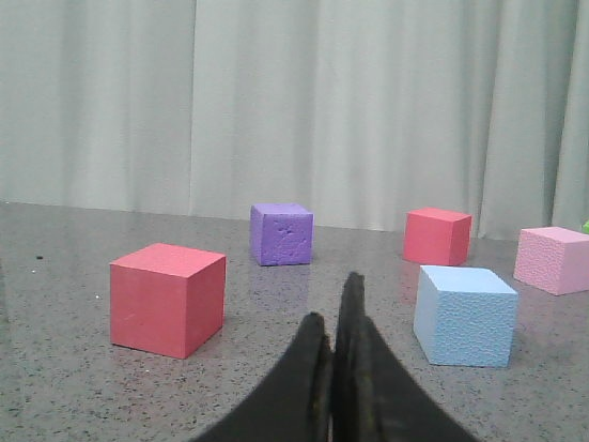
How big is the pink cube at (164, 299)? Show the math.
True size: about 7.9 cm
Edges: (111, 297), (222, 303)
Size in the image = sqrt((222 - 111)^2 + (303 - 297)^2) = 111 px
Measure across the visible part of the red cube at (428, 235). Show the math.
True size: about 8.1 cm
Edges: (405, 234), (469, 239)
Size in the image = sqrt((469 - 405)^2 + (239 - 234)^2) = 64 px
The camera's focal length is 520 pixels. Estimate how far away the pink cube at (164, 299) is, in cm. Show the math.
Distance = focal length * true size / size in the image = 520 * 7.9 / 111 = 37.0 cm
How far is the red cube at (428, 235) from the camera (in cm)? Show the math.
Distance = focal length * true size / size in the image = 520 * 8.1 / 64 = 65.8 cm
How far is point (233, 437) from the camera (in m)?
0.063
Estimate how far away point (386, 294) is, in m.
0.531
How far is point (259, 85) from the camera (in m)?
0.762
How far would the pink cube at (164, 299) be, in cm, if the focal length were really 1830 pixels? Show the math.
Distance = focal length * true size / size in the image = 1830 * 7.9 / 111 = 130.2 cm
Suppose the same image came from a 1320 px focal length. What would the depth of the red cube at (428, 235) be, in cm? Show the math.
Distance = focal length * true size / size in the image = 1320 * 8.1 / 64 = 167.1 cm
